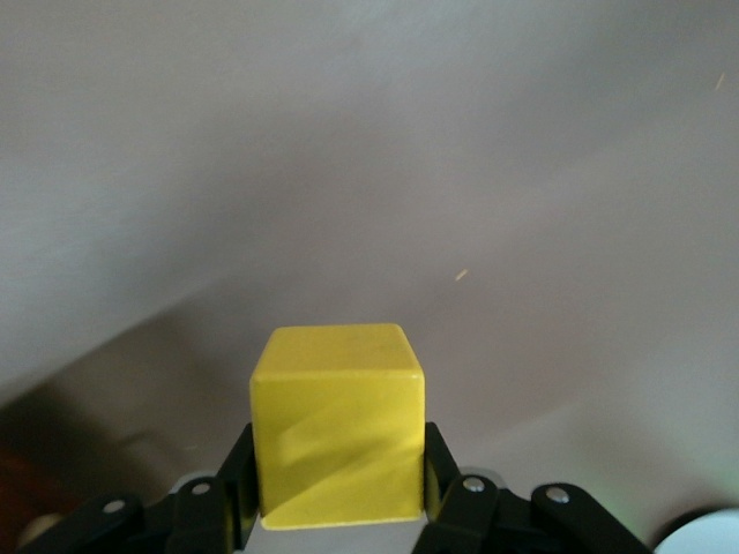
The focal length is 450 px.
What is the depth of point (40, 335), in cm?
38.4
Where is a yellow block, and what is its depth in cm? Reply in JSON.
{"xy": [337, 424], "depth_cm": 12.1}
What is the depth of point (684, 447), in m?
0.51
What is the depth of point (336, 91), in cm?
32.6
